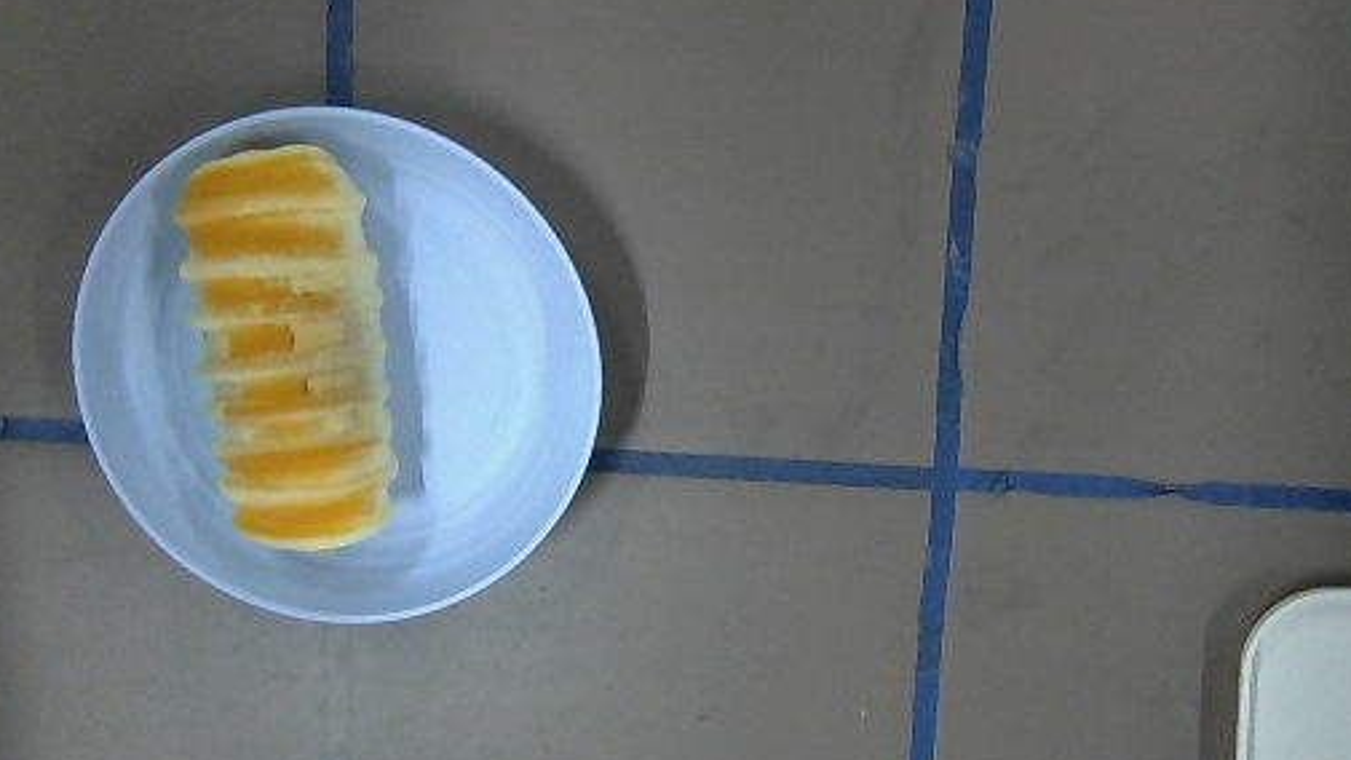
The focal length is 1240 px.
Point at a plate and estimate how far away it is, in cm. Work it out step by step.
Location: (485, 303)
Opposite edges: (145, 175), (526, 555)
Size in the image = √((526 − 145)² + (555 − 175)²) = 538 px
Real size ≈ 20.1 cm
Distance = focal length × real size ÷ size in the image = 1240 × 20.1 ÷ 538 = 46.3 cm
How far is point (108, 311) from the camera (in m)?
0.474
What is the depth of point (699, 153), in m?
0.485
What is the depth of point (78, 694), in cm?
51.8
